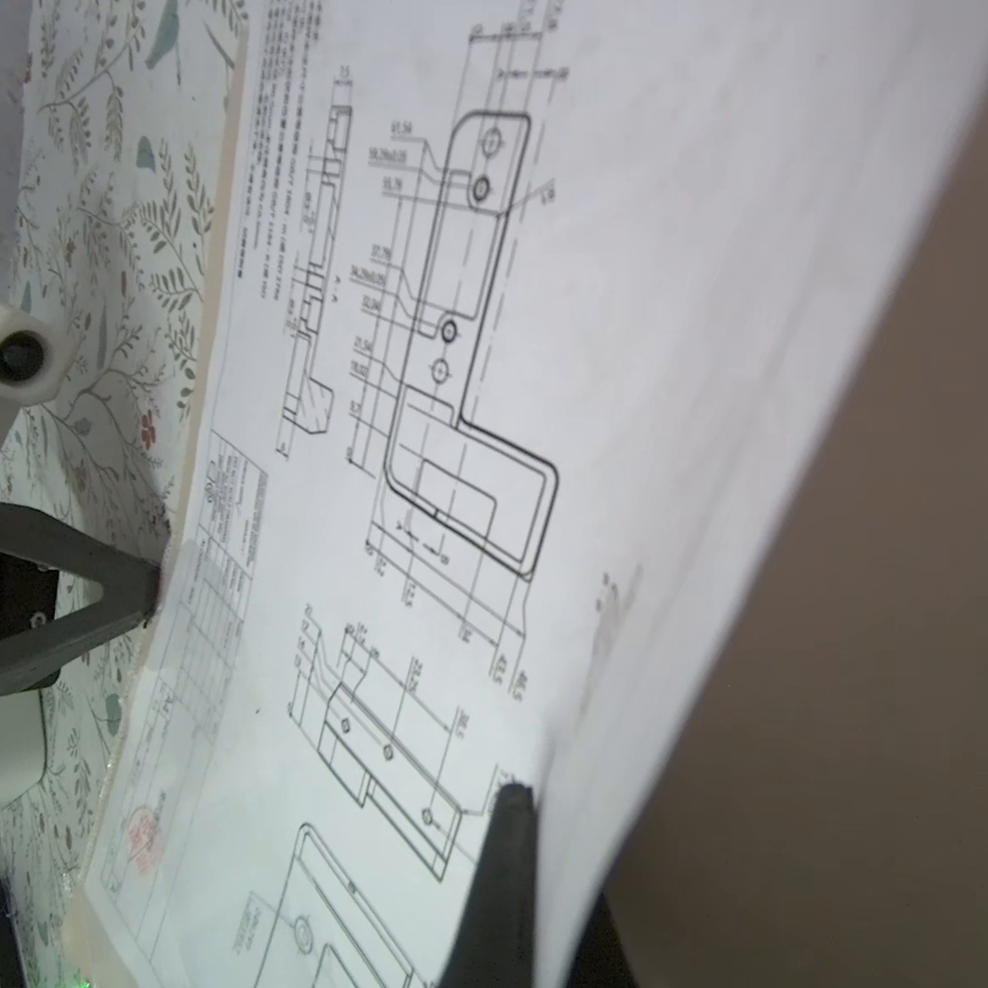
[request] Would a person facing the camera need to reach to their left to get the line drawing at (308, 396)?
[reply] no
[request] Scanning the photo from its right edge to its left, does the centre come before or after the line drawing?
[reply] before
